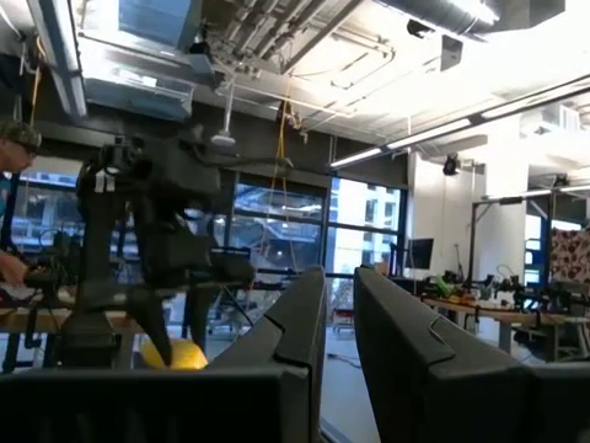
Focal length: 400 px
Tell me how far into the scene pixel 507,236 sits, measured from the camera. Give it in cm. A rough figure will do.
381 cm.
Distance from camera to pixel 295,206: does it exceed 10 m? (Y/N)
N.
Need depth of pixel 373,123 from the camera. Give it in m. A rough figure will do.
4.49 m.
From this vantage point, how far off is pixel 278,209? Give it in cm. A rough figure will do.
497 cm.
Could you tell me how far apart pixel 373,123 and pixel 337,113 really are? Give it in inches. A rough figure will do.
17 in.
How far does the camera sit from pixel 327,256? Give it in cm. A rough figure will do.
509 cm.
